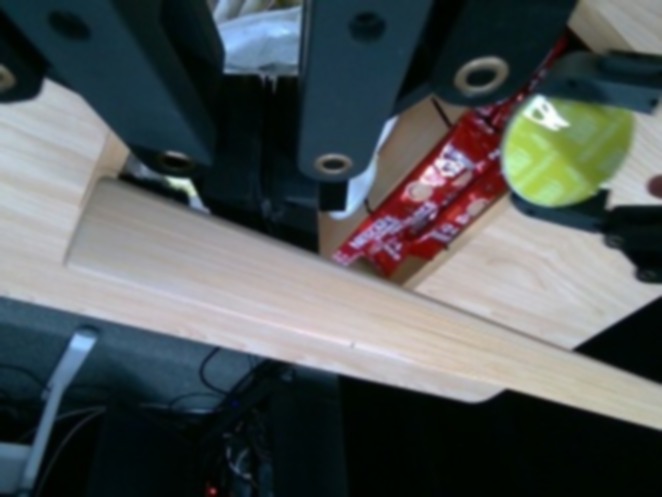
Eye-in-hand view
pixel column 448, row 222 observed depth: 29.1 centimeters
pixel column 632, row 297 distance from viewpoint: 53.5 centimeters
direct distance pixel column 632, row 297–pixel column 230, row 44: 54.0 centimeters
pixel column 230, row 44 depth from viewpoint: 20.5 centimeters
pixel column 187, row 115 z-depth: 6.3 centimeters
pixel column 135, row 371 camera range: 165.1 centimeters
